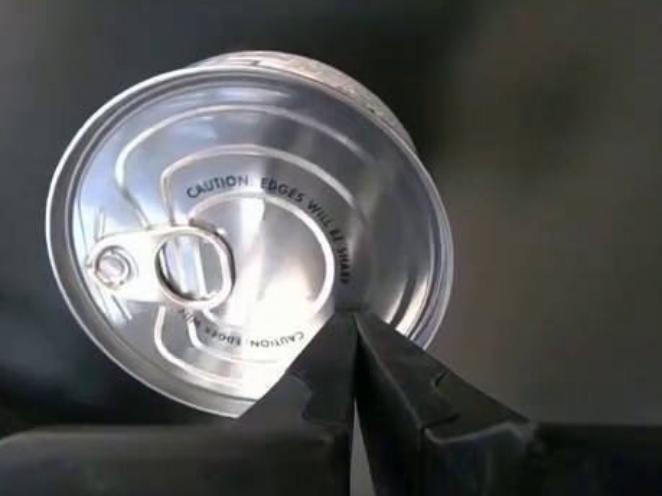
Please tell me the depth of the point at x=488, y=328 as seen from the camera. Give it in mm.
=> 144 millimetres
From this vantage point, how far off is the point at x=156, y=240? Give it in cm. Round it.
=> 11 centimetres
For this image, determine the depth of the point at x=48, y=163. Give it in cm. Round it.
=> 12 centimetres
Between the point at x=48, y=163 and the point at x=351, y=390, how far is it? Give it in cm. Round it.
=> 11 centimetres
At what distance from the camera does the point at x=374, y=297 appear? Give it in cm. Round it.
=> 12 centimetres
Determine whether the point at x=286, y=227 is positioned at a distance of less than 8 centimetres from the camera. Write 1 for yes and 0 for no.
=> 0
